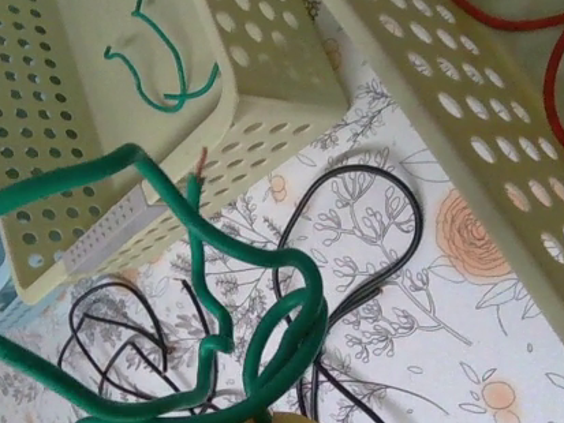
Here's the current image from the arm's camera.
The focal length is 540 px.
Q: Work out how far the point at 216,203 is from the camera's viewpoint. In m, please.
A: 0.29
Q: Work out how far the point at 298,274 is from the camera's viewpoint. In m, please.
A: 0.27
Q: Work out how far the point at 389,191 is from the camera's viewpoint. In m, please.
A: 0.23
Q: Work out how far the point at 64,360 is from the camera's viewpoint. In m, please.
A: 0.45
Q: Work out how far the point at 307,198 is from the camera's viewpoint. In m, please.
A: 0.25
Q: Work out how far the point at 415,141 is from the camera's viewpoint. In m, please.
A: 0.23
